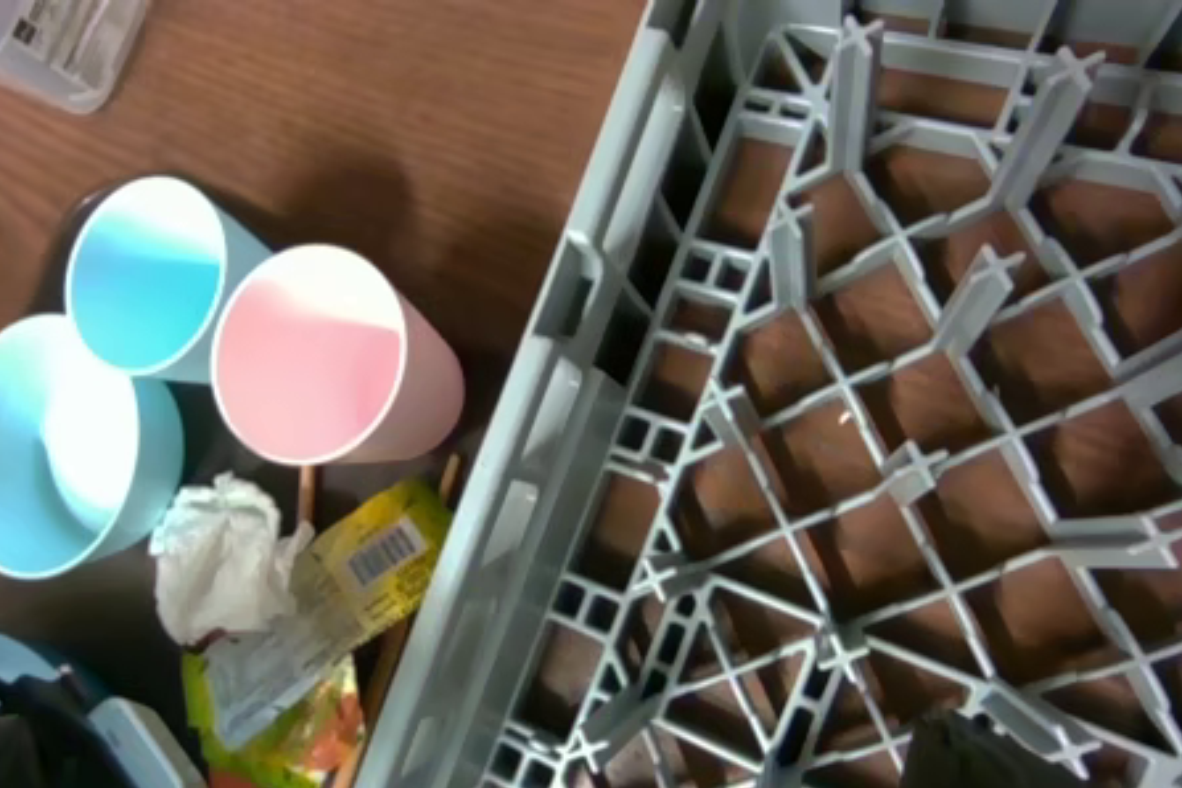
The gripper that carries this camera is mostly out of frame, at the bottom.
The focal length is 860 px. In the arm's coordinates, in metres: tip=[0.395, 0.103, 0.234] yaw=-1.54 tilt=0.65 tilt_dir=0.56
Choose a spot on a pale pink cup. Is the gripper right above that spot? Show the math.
Pale pink cup: pixel (339, 387)
Where the gripper would land: (706, 644)
Error right in the image ≈ -0.135 m
Error up in the image ≈ 0.097 m
Image right, in the arm's axes = (cos(yaw), sin(yaw)) = (cos(-1.54), sin(-1.54)) = (0.031, -1.000)
Image up, in the arm's axes = (-sin(yaw), cos(yaw)) = (1.000, 0.031)
Move = error right × image right + error up × image up = -0.135 × (0.031, -1.000) + 0.097 × (1.000, 0.031) = (0.093, 0.138) m
Goal = tip + move = (0.395, 0.103) + (0.093, 0.138) = (0.488, 0.241) m
Length of the move = √(0.093² + 0.138²) = 0.166 m
Lined up (within 0.02 m)? 0.166 ≥ 0.02, so no
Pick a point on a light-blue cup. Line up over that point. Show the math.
Light-blue cup: pixel (64, 432)
Where the gripper would land: (706, 644)
Error right in the image ≈ -0.315 m
Error up in the image ≈ 0.095 m
Image right, in the arm's axes = (cos(yaw), sin(yaw)) = (cos(-1.54), sin(-1.54)) = (0.031, -1.000)
Image up, in the arm's axes = (-sin(yaw), cos(yaw)) = (1.000, 0.031)
Move = error right × image right + error up × image up = -0.315 × (0.031, -1.000) + 0.095 × (1.000, 0.031) = (0.085, 0.318) m
Goal = tip + move = (0.395, 0.103) + (0.085, 0.318) = (0.480, 0.421) m
Length of the move = √(0.085² + 0.318²) = 0.329 m
Already lined up (within 0.02 m)? 0.329 ≥ 0.02, so no
